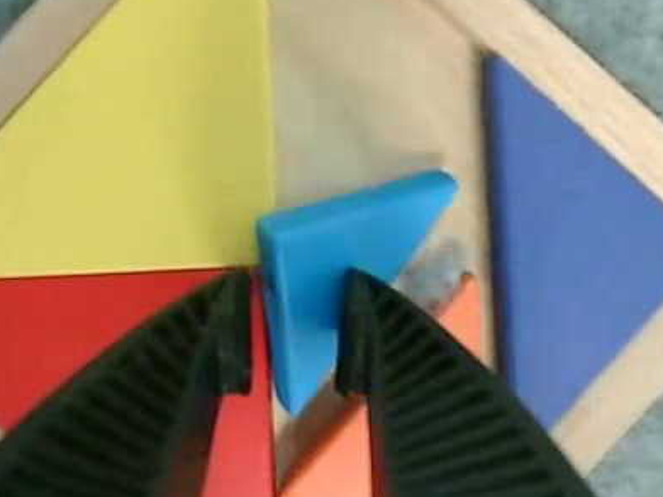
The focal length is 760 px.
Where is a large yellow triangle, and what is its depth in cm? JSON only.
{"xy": [122, 155], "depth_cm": 12.7}
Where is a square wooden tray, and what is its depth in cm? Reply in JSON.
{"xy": [367, 70], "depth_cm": 13.4}
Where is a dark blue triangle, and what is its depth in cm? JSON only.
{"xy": [570, 238], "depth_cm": 12.7}
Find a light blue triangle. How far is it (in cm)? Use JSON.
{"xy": [341, 238], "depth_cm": 12.1}
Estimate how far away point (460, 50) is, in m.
0.133
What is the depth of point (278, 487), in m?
0.130
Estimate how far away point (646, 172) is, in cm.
12.7
